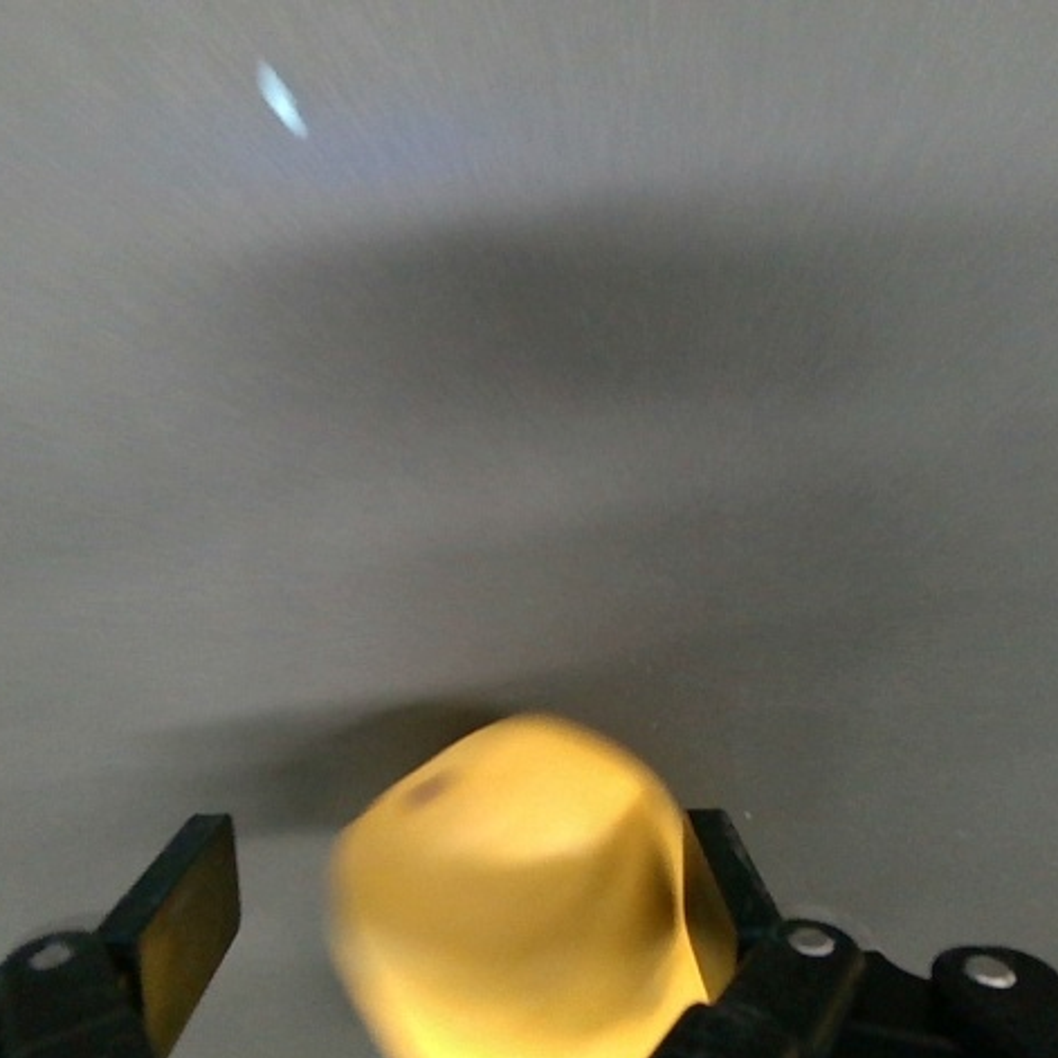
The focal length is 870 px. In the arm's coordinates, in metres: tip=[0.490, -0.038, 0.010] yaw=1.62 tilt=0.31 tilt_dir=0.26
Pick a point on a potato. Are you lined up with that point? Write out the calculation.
Potato: pixel (511, 901)
Where the gripper would land: (462, 877)
Offset right in the image ≈ 0.008 m
Offset up in the image ≈ 0.012 m (measured in the arm's xy plane; from this camera angle, the point appears below the landing spot)
Image right, in the arm's axes = (cos(yaw), sin(yaw)) = (cos(1.62), sin(1.62)) = (-0.049, 0.999)
Image up, in the arm's axes = (-sin(yaw), cos(yaw)) = (-0.999, -0.049)
Move = offset right · image right + offset up · image up = 0.008 · (-0.049, 0.999) + 0.012 · (-0.999, -0.049) = (-0.012, 0.007) m
Target = tip + move = (0.490, -0.038) + (-0.012, 0.007) = (0.478, -0.031) m
Length of the move = √((-0.012)² + 0.007²) = 0.014 m
Lined up (within 0.02 m)? 0.014 < 0.02, so yes
